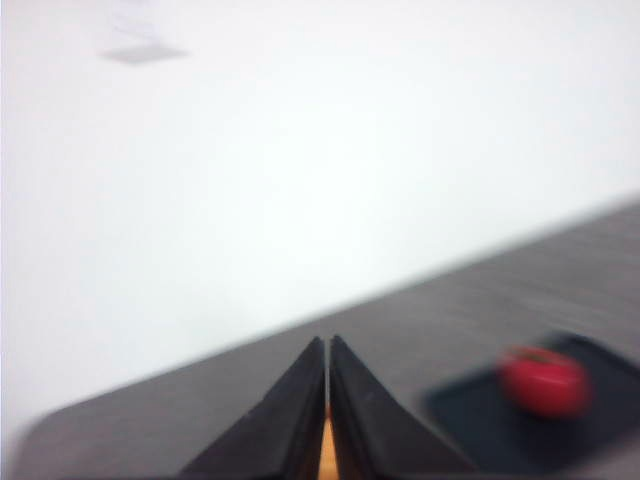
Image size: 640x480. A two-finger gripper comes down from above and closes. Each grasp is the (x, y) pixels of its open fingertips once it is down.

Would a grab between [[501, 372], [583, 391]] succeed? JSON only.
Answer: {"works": true}

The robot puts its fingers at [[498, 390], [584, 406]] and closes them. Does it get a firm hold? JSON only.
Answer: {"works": false, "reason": "slips"}

